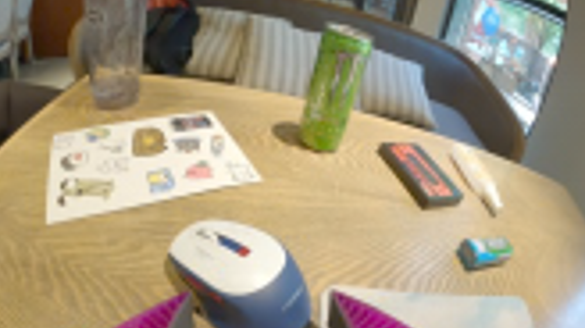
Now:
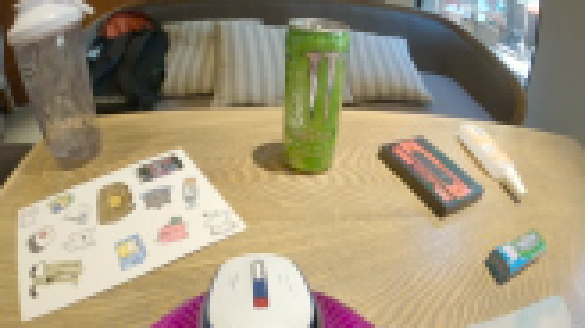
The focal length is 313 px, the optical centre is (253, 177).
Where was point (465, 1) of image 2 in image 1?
[487, 42]
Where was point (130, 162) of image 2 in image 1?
[165, 113]
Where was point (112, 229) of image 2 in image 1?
[145, 162]
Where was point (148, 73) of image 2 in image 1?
[175, 48]
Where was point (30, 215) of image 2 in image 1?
[65, 140]
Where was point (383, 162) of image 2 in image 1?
[380, 156]
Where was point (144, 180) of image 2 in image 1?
[177, 129]
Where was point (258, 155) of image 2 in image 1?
[277, 129]
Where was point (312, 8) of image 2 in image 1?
[340, 19]
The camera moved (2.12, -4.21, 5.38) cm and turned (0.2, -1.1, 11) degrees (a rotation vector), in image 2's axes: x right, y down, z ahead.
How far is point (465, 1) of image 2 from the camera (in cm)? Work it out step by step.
Same point in image 1: (487, 42)
Lens distortion: too large to triangulate
Depth ≈ 138.9 cm
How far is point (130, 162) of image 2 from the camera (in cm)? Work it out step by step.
Same point in image 1: (165, 113)
Lens distortion: too large to triangulate
Depth ≈ 35.4 cm
